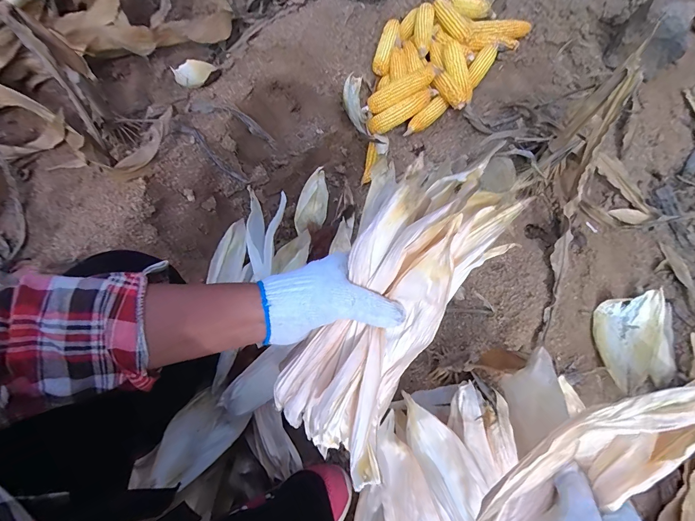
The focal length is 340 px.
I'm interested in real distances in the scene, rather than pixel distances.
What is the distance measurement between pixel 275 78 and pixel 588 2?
871 millimetres

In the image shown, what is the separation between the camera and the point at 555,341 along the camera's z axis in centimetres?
66.7

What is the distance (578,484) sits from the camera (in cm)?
31.4

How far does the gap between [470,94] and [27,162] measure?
1.121m

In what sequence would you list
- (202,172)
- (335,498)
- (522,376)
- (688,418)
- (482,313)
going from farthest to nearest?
(202,172) > (482,313) > (335,498) > (522,376) > (688,418)

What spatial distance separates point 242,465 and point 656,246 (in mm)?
981

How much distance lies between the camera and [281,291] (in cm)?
28.3

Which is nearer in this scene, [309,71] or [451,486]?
[451,486]

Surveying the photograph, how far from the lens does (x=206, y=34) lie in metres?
0.894

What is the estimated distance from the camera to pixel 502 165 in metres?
0.664

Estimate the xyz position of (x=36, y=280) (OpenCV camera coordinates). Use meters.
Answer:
(-0.241, 0.015, 0.263)

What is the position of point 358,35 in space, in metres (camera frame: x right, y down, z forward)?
(0.031, -0.617, 0.928)

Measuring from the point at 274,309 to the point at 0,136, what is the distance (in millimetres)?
966

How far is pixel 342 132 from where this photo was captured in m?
0.873

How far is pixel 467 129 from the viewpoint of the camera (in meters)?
0.869

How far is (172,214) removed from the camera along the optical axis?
2.290 ft

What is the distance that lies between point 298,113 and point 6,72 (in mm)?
694

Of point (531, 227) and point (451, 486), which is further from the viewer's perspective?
point (531, 227)

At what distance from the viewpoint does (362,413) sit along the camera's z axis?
0.902 ft

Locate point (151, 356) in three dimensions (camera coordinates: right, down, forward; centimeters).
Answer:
(-16.5, 8.1, 28.5)

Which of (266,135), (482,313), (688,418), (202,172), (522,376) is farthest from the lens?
(266,135)

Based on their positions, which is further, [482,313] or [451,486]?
[482,313]

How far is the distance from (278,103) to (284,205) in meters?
0.263
